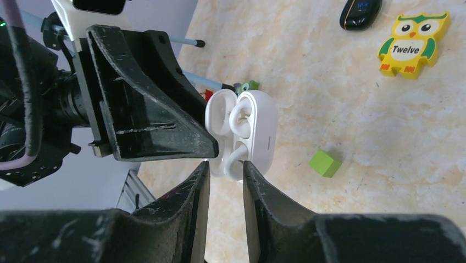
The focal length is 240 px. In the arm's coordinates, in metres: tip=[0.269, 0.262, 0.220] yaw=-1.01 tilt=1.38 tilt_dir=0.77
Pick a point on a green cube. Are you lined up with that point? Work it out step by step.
Green cube: pixel (324, 164)
Going straight down, the gripper lands at: (352, 200)
Offset right in the image ≈ -0.015 m
Offset up in the image ≈ 0.042 m
Image right, in the arm's axes = (cos(yaw), sin(yaw)) = (cos(-1.01), sin(-1.01)) = (0.532, -0.847)
Image up, in the arm's axes = (-sin(yaw), cos(yaw)) = (0.847, 0.532)
Move = offset right × image right + offset up × image up = -0.015 × (0.532, -0.847) + 0.042 × (0.847, 0.532) = (0.028, 0.035) m
New position = tip + move = (0.269, 0.262) + (0.028, 0.035) = (0.297, 0.297) m
Length of the move = √(0.028² + 0.035²) = 0.045 m
Lined up (within 0.02 m)? 0.045 ≥ 0.02, so no
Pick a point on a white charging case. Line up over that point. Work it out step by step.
White charging case: pixel (262, 119)
Going straight down, the gripper lands at: (352, 200)
Offset right in the image ≈ 0.023 m, after correcting for the viewing angle (in raw pixels, the point is left of the landing spot)
Offset up in the image ≈ 0.028 m
Image right, in the arm's axes = (cos(yaw), sin(yaw)) = (cos(-1.01), sin(-1.01)) = (0.532, -0.847)
Image up, in the arm's axes = (-sin(yaw), cos(yaw)) = (0.847, 0.532)
Move = offset right × image right + offset up × image up = 0.023 × (0.532, -0.847) + 0.028 × (0.847, 0.532) = (0.036, -0.005) m
New position = tip + move = (0.269, 0.262) + (0.036, -0.005) = (0.305, 0.257) m
Length of the move = √(0.036² + (-0.005)²) = 0.036 m
Lined up to begin with (within 0.02 m)? 0.036 ≥ 0.02, so no
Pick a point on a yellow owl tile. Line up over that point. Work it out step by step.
Yellow owl tile: pixel (408, 51)
Going straight down, the gripper lands at: (352, 200)
Offset right in the image ≈ 0.101 m
Offset up in the image ≈ 0.146 m
Image right, in the arm's axes = (cos(yaw), sin(yaw)) = (cos(-1.01), sin(-1.01)) = (0.532, -0.847)
Image up, in the arm's axes = (-sin(yaw), cos(yaw)) = (0.847, 0.532)
Move = offset right × image right + offset up × image up = 0.101 × (0.532, -0.847) + 0.146 × (0.847, 0.532) = (0.177, -0.008) m
New position = tip + move = (0.269, 0.262) + (0.177, -0.008) = (0.446, 0.254) m
Length of the move = √(0.177² + (-0.008)²) = 0.177 m
Lined up to begin with (within 0.02 m)? 0.177 ≥ 0.02, so no
